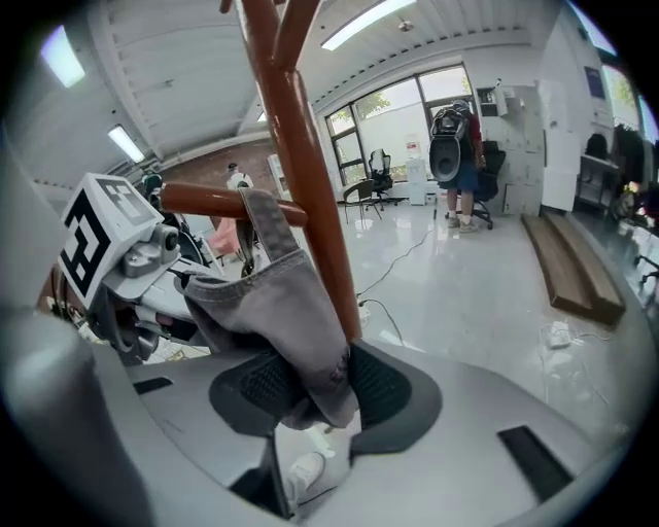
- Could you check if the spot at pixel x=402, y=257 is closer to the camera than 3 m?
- yes
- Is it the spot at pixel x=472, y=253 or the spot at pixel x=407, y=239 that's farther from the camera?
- the spot at pixel x=407, y=239
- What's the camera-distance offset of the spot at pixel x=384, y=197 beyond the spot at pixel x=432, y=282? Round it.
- 2.3 m
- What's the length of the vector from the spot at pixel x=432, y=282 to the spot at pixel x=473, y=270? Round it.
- 0.4 m
